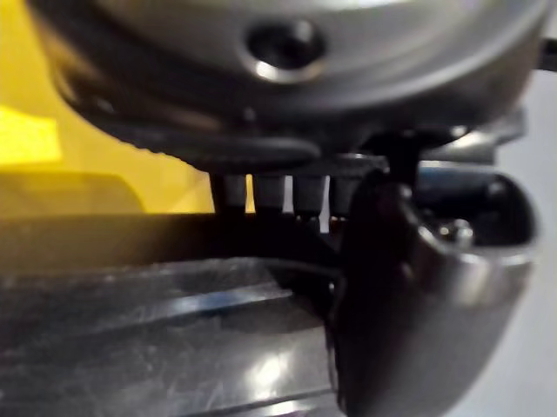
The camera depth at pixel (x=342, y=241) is 6.6 centimetres.
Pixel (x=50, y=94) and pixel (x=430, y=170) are 15.5 centimetres apart.
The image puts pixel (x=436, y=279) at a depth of 4.3 centimetres.
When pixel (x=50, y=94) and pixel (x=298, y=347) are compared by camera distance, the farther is pixel (x=50, y=94).
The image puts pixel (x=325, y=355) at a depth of 6.5 centimetres.
